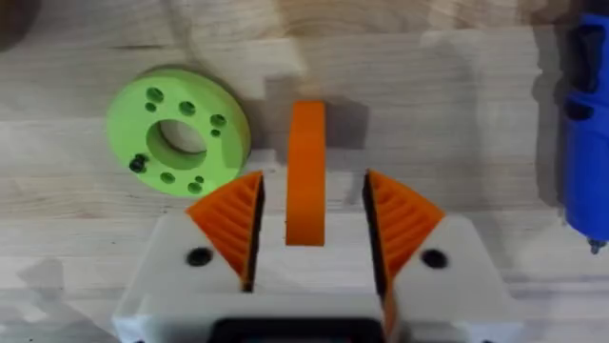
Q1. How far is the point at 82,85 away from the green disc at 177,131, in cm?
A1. About 6.4 centimeters apart.

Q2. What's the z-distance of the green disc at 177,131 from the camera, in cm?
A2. 23.7 centimeters or so.

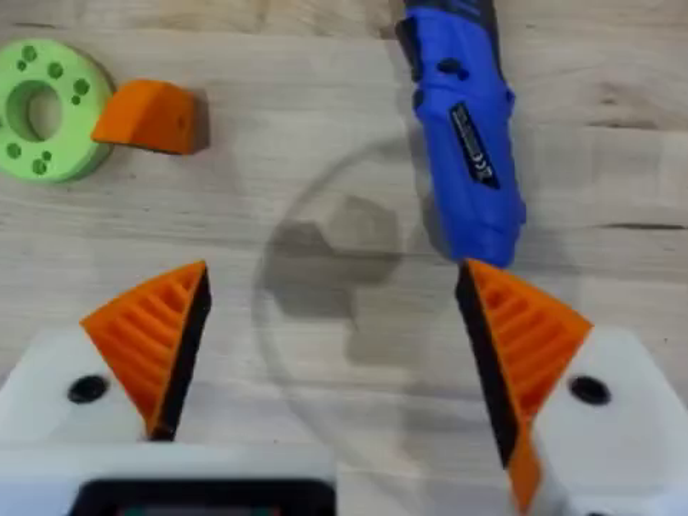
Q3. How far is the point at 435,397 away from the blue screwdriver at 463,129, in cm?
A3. About 17.4 centimeters apart.

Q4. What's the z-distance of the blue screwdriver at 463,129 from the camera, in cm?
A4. 28.4 centimeters or so.

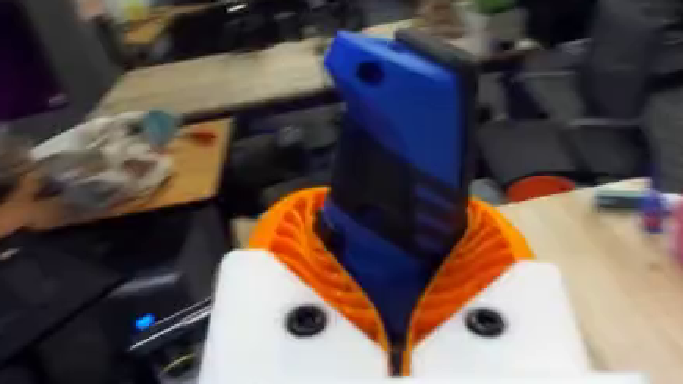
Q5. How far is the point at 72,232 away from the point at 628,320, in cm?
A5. About 123.8 centimeters apart.

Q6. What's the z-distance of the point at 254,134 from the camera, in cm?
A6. 258.9 centimeters or so.

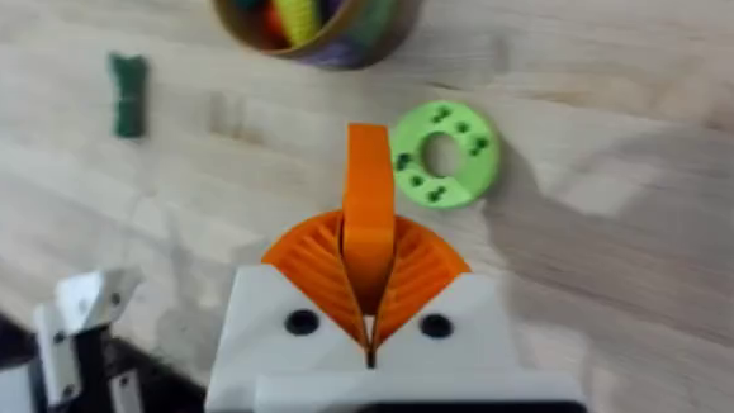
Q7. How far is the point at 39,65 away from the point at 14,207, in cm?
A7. About 21.3 centimeters apart.

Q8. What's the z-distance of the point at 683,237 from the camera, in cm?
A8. 32.1 centimeters or so.

